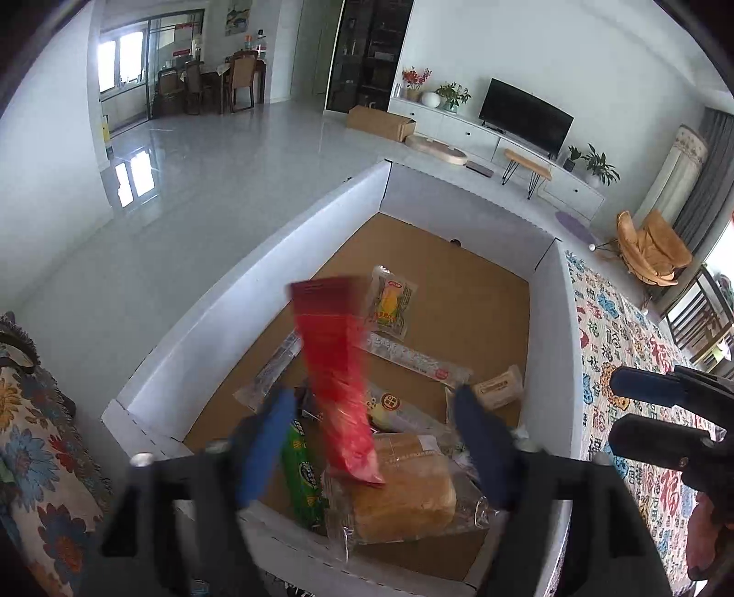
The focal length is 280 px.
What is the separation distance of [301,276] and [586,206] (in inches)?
116.04

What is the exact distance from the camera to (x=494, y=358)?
32.1 cm

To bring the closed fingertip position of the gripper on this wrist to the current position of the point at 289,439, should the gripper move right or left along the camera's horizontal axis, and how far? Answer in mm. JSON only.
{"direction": "left", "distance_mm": 68}

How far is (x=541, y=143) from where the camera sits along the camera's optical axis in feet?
6.583

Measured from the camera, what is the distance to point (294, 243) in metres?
0.266

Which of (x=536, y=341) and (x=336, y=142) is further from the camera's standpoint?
(x=336, y=142)

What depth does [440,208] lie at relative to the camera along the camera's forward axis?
0.426 metres

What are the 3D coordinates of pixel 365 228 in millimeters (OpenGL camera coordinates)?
(-9, 140, -435)

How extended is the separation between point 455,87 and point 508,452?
3163mm

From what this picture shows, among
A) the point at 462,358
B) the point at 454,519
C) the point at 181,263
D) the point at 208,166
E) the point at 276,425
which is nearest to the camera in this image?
the point at 276,425

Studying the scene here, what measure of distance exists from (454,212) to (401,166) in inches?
4.42

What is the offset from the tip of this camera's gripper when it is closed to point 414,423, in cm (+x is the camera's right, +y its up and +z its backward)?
(4.1, -6.6, -12.1)

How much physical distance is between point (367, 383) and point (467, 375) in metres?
0.113

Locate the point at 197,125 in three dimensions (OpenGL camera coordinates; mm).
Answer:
(-2054, 2260, -2298)

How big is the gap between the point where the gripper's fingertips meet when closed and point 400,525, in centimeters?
10.7

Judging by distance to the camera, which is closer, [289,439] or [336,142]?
[289,439]

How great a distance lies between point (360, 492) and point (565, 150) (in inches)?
122.93

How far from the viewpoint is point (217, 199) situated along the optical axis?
1360mm

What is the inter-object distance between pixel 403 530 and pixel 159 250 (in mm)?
1456

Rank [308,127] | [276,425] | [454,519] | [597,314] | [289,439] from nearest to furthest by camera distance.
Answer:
[276,425], [454,519], [289,439], [597,314], [308,127]

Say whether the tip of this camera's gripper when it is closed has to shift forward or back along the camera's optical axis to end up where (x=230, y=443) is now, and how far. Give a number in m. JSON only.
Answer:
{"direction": "back", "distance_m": 0.056}

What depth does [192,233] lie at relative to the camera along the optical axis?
1156 millimetres

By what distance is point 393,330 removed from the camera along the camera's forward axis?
1.031 feet

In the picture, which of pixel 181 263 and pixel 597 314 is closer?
pixel 597 314

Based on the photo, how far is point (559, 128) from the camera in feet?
5.915

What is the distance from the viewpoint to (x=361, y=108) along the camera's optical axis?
227.2 cm

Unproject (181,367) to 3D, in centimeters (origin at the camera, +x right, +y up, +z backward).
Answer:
(-14.3, -3.8, -17.6)
